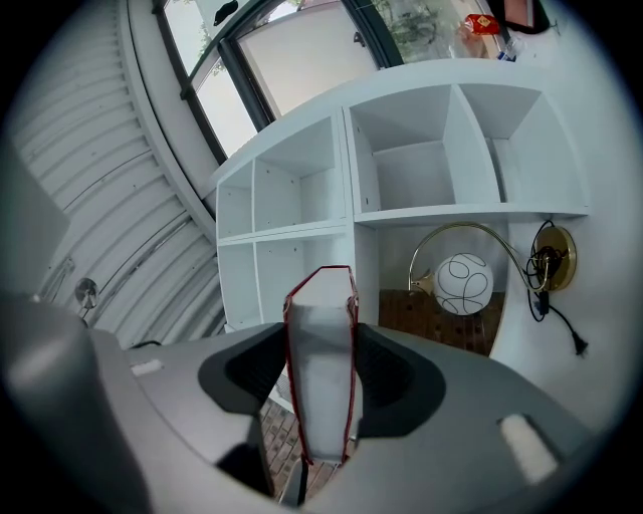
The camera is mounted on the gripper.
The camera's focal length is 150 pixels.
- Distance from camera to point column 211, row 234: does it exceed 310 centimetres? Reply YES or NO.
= NO.
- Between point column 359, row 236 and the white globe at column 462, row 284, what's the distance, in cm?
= 22.8
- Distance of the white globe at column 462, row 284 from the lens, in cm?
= 22.1
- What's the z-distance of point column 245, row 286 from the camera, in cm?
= 72.9
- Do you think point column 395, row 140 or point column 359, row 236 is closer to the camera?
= point column 359, row 236
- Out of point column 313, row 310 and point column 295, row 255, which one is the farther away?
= point column 295, row 255
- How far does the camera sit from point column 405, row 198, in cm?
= 55.3
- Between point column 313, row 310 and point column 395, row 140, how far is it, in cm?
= 53.1
